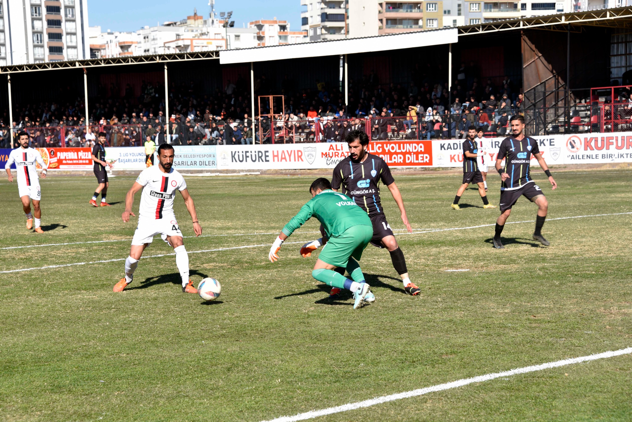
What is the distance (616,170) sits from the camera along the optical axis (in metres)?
27.4

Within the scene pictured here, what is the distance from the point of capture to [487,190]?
22594mm

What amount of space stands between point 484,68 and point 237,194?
22.6m

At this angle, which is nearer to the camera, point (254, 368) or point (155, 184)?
point (254, 368)

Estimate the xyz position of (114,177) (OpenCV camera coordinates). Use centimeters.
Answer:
(-1110, -187, 3684)

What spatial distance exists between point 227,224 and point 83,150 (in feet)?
88.8

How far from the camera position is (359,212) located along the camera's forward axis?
24.4 ft

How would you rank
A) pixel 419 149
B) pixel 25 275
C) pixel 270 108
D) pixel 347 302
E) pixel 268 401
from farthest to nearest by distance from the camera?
1. pixel 270 108
2. pixel 419 149
3. pixel 25 275
4. pixel 347 302
5. pixel 268 401

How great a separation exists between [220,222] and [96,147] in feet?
22.7

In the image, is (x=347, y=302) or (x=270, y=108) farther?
(x=270, y=108)

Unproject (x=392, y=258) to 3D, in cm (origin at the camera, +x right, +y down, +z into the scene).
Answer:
(93, 57, 815)

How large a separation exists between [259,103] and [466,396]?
38380 millimetres

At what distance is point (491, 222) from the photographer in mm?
14961

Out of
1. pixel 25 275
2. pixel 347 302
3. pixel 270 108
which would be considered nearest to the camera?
pixel 347 302

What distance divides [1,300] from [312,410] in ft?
17.6

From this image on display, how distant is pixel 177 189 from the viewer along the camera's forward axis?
891 centimetres

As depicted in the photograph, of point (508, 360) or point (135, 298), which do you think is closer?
point (508, 360)

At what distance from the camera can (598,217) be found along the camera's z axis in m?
14.8

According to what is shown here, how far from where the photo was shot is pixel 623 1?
125ft

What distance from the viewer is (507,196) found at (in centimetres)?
1162

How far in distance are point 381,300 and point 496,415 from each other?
3.53m

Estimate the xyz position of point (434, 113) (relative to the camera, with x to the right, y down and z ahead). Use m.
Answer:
(6.39, -5.26, 35.91)

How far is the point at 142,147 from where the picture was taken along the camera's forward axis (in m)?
38.5
